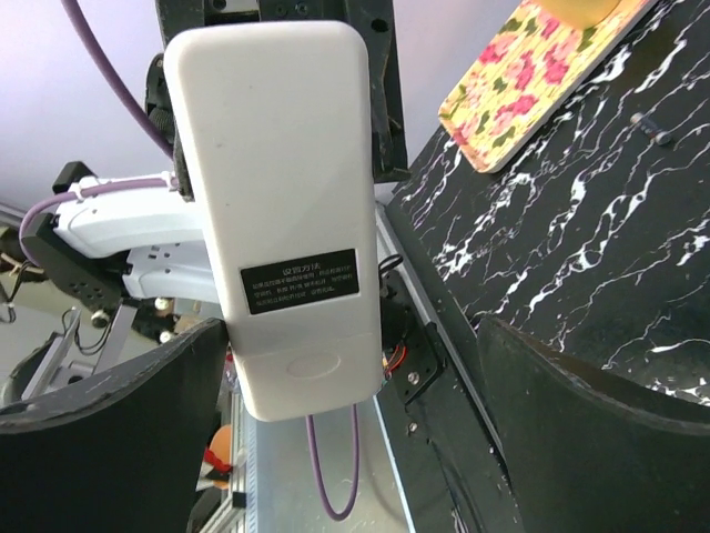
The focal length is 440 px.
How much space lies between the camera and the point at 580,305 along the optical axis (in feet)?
1.240

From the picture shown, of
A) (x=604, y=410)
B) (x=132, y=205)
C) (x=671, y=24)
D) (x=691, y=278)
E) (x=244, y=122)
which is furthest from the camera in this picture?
(x=671, y=24)

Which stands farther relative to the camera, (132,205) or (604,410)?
(132,205)

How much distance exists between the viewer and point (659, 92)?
1.278 ft

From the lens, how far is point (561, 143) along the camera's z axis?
18.28 inches

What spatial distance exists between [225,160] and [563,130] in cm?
45.3

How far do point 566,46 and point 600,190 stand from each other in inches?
8.51

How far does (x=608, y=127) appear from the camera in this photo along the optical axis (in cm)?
42.3

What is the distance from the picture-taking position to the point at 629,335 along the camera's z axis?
33.4 cm

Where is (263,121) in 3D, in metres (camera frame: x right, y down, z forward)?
(-0.026, -0.040, 0.117)

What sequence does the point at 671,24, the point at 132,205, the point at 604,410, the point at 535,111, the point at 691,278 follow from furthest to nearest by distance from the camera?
the point at 535,111 > the point at 671,24 > the point at 132,205 > the point at 691,278 > the point at 604,410

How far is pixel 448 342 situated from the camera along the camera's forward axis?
500 millimetres

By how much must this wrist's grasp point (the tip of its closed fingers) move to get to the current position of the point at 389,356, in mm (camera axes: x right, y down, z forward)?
(41, 91, 411)

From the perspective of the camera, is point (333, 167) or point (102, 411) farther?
point (333, 167)

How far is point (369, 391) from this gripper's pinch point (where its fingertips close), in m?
0.033

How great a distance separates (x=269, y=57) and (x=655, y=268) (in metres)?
0.344

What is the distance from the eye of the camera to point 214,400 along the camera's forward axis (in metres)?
0.134

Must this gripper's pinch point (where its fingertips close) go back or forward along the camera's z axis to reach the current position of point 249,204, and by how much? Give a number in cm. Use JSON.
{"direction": "back", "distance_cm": 2.4}

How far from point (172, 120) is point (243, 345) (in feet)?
0.619

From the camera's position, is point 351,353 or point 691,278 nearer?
point 351,353

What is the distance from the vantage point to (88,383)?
0.089 metres

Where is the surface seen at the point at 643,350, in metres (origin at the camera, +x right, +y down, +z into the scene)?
(0.213, 0.059, 0.322)

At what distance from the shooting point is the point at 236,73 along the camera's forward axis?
0.362 feet

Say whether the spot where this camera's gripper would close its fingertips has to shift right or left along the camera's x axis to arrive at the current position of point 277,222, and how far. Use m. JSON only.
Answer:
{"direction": "left", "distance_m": 0.023}

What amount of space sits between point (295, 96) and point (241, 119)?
16 mm

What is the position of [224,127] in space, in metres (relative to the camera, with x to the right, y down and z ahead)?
(-0.036, -0.038, 0.115)

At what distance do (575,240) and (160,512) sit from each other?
40.5 cm
